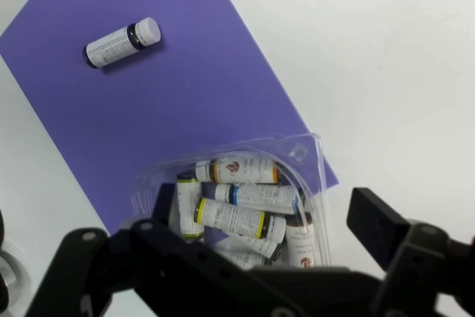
the white-capped vial at (x=129, y=40) overall length: 3 inches
sensor-to-white-capped vial at (x=129, y=40) distance: 12 inches
